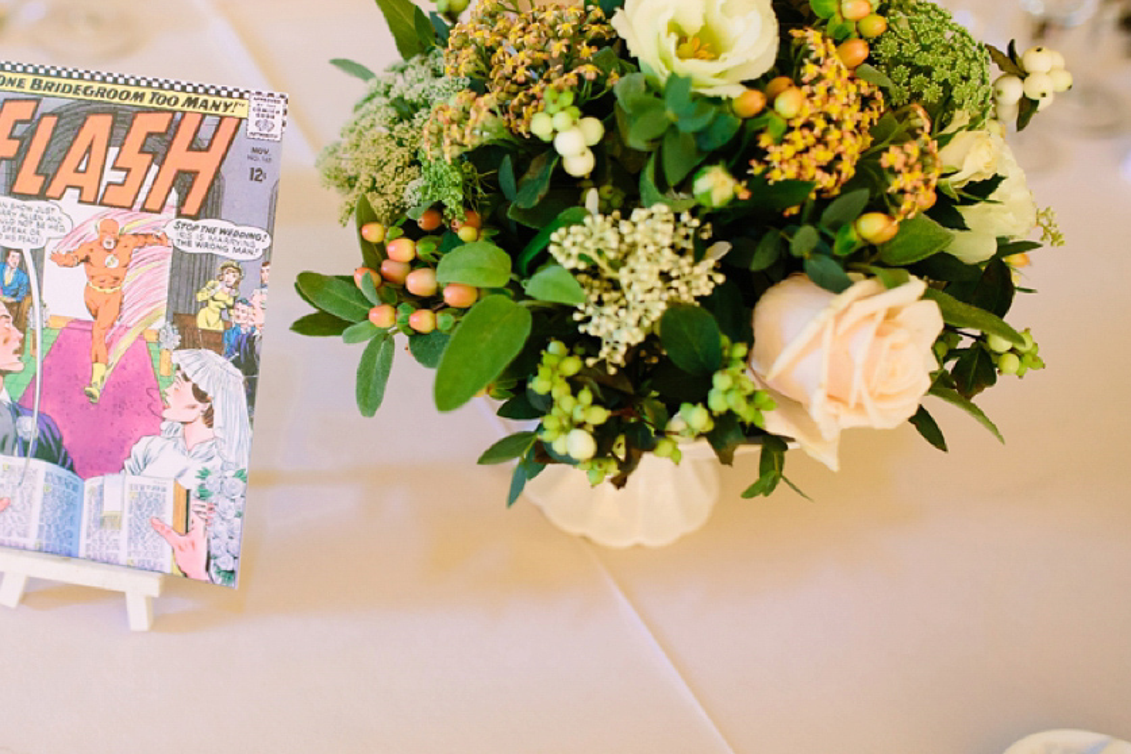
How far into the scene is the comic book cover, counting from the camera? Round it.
21 inches

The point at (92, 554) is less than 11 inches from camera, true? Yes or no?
no

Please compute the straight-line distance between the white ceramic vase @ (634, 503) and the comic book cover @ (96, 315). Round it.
9 inches

